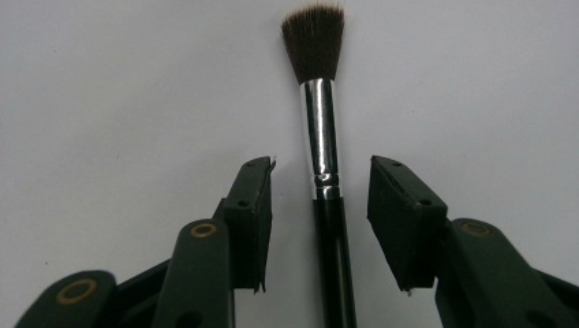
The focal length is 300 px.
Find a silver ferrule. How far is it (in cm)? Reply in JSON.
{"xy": [316, 89], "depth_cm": 11.5}
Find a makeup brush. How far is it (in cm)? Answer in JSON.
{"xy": [312, 26], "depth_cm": 11.5}
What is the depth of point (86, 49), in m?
0.131
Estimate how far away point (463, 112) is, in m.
0.122
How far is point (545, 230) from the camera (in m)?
0.117
